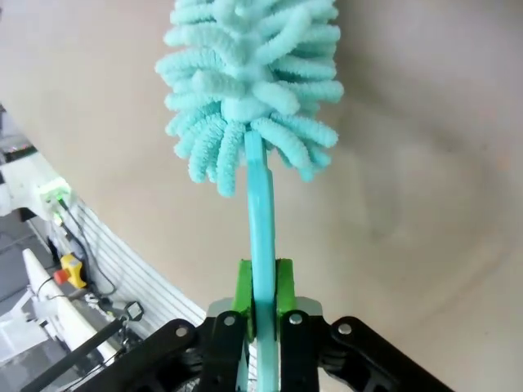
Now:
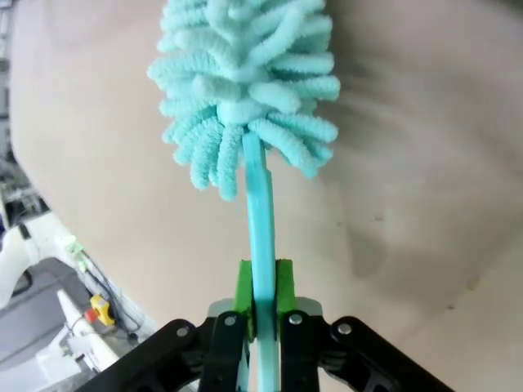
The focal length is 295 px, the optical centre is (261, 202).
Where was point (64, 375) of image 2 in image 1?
[29, 344]
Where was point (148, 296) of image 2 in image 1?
[162, 244]
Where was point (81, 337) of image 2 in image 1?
[46, 301]
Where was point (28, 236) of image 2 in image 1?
[2, 181]
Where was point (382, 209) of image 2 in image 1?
[486, 141]
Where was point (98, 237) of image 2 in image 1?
[101, 173]
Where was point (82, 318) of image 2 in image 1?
[50, 279]
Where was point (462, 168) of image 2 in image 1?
out of view
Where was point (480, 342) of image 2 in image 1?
out of view
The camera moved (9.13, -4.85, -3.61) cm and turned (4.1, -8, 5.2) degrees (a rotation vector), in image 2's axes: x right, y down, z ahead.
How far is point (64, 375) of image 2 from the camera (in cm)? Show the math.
Match in image 1: (29, 344)
Lens distortion: too large to triangulate
Estimated depth ~ 70.3 cm
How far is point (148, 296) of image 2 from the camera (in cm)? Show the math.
Match in image 1: (162, 244)
Lens distortion: too large to triangulate
Estimated depth ~ 36.5 cm
